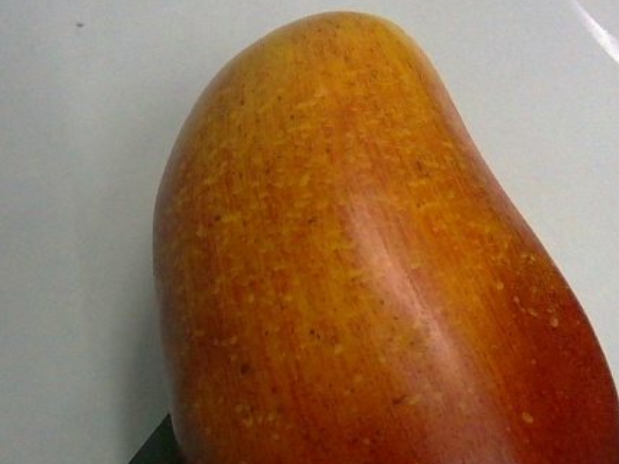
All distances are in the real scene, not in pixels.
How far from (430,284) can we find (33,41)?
117mm

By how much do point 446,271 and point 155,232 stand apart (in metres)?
0.041

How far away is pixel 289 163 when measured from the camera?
0.071 metres

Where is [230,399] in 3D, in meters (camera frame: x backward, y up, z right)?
(-0.063, -0.018, -0.009)

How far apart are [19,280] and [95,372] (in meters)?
0.025

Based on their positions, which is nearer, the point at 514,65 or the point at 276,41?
the point at 276,41

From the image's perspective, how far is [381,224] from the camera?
66mm

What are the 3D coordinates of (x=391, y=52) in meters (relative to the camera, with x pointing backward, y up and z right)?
(-0.084, 0.025, 0.012)

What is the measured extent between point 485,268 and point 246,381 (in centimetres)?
3.1

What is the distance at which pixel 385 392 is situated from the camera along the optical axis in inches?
2.33

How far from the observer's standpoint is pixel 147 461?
75 millimetres

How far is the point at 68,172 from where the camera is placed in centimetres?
12.7

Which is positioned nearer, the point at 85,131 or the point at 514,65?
the point at 85,131

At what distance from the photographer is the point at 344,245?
65mm

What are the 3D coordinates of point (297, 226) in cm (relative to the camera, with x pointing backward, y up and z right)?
(-6.7, 0.1, -0.1)

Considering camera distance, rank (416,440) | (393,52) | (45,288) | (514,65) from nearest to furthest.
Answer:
(416,440)
(393,52)
(45,288)
(514,65)

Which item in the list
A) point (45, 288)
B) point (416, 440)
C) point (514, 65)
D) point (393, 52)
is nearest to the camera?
point (416, 440)

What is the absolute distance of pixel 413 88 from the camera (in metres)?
0.081

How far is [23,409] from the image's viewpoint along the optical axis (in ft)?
0.355

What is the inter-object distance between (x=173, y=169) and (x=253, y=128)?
14 millimetres

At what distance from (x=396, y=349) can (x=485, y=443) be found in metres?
0.014

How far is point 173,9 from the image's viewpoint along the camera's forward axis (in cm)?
14.6
